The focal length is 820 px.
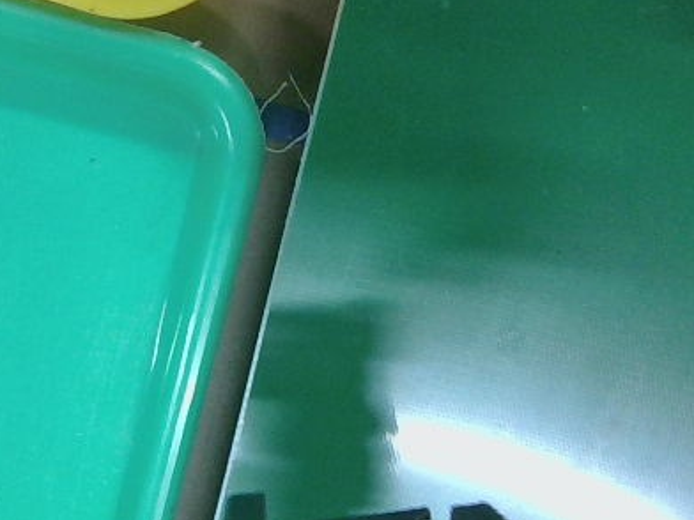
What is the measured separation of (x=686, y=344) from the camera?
183mm

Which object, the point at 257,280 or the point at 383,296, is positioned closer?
the point at 383,296

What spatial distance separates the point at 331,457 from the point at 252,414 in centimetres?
2.1

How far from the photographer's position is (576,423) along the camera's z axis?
188 mm

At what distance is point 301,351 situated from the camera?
0.610ft

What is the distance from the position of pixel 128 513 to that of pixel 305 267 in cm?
12.8

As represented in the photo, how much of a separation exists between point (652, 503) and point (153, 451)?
0.140 meters

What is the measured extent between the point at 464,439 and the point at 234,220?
8.4 cm

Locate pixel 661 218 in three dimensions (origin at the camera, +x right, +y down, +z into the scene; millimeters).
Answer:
(66, -9, 177)

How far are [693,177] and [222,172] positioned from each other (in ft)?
0.380

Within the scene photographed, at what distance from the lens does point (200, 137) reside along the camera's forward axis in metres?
0.234

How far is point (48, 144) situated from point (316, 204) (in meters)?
0.107

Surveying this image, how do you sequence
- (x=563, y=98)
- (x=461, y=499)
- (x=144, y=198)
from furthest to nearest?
(x=144, y=198), (x=461, y=499), (x=563, y=98)

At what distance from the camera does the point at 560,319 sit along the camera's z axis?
0.182 meters

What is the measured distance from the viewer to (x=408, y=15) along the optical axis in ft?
0.550

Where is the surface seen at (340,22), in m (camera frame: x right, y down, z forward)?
(-0.001, -0.049, 0.168)

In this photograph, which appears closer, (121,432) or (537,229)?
(537,229)

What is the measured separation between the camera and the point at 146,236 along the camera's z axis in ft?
0.817

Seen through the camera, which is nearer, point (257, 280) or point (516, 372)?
point (516, 372)

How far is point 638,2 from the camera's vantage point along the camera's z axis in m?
0.167

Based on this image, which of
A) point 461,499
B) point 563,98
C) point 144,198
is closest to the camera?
point 563,98

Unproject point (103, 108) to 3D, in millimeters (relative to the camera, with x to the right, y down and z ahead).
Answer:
(-71, -44, 237)

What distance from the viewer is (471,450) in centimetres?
19.0
